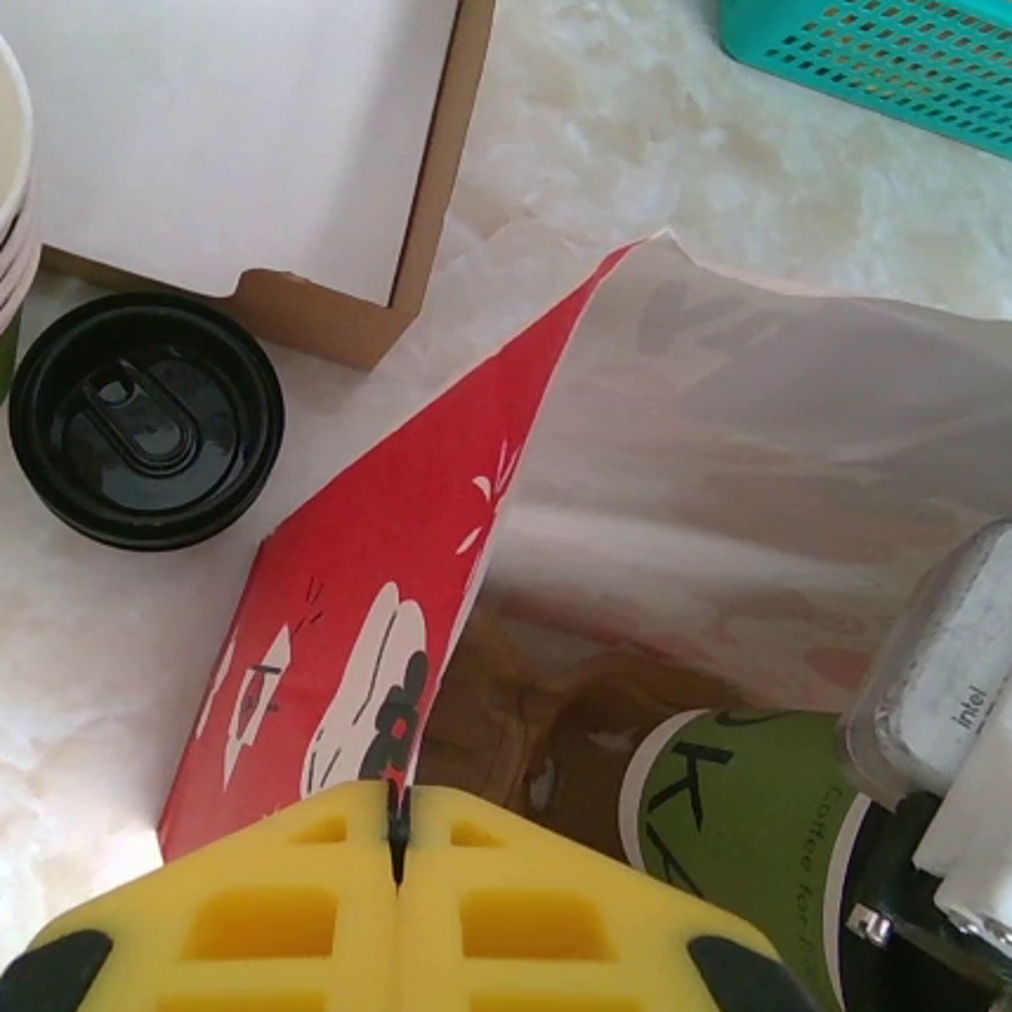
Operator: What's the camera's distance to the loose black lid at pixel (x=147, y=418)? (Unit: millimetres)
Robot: The loose black lid at pixel (x=147, y=418) sits about 326 millimetres away.
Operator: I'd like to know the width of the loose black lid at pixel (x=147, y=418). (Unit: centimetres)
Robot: Approximately 8.9 centimetres.
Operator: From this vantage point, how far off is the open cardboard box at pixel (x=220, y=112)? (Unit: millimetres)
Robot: It's roughly 370 millimetres from the lens.
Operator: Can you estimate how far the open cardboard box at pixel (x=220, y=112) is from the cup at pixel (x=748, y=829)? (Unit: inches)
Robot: Somewhere around 12.5 inches.
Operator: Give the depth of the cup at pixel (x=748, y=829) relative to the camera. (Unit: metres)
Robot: It's roughly 0.215 metres from the lens.
